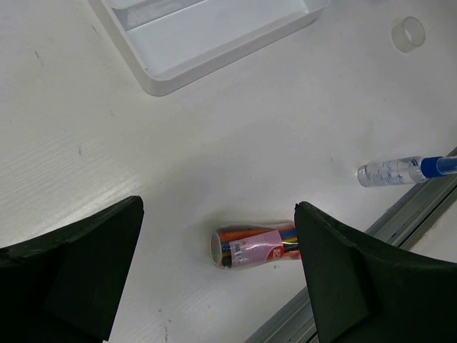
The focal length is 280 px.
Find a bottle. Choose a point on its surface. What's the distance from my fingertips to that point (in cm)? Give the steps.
Where the fingertips would meet: pixel (217, 205), depth ≈ 14.9 cm
Bottle: pixel (416, 169), depth ≈ 31.3 cm
Forward = object depth − fingertip depth = 31.3 − 14.9 = 16.4 cm
Right of the fingertips ≈ 21.9 cm
Down from the fingertips ≈ -2.2 cm
Total distance = √(forward² + right² + down²) = √(16.4² + 21.9² + (-2.2)²) = 27.4 cm
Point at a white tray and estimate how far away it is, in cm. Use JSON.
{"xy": [173, 42], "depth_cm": 32.5}
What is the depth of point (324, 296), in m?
0.104
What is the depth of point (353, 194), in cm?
38.7
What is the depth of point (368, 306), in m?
0.072
